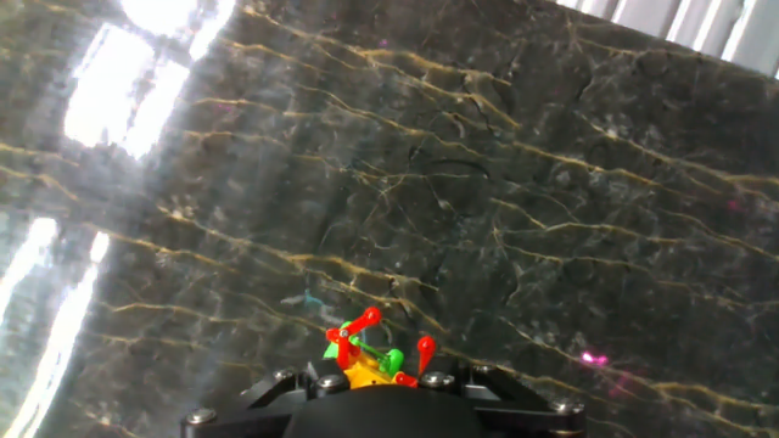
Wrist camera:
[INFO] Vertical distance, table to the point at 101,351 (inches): 0.0
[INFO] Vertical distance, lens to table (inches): 14.7
